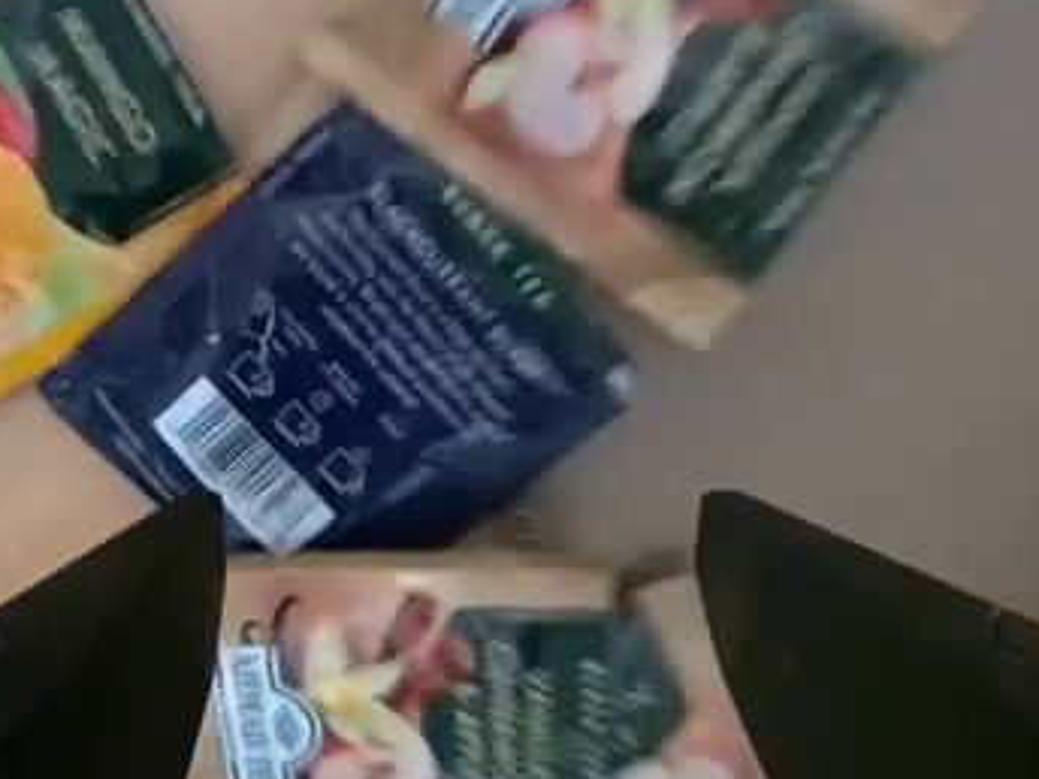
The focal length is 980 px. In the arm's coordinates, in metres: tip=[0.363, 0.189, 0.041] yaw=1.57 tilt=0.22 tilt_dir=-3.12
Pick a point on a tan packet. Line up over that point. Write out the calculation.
Tan packet: at (448, 741)
Where the gripper would land: (446, 453)
Error right in the picture ≈ 0.000 m
Error up in the picture ≈ -0.050 m
Picture right, in the arm's axes = (cos(yaw), sin(yaw)) = (cos(1.57), sin(1.57)) = (0.001, 1.000)
Picture up, in the arm's axes = (-sin(yaw), cos(yaw)) = (-1.000, 0.001)
Move = error right × picture right + error up × picture up = 0.000 × (0.001, 1.000) + (-0.050) × (-1.000, 0.001) = (0.050, 0.000) m
New position = tip + move = (0.363, 0.189) + (0.050, 0.000) = (0.413, 0.189) m
Distance to move = √(0.050² + 0.000²) = 0.050 m
Already lined up (within 0.02 m)? 0.050 ≥ 0.02, so no
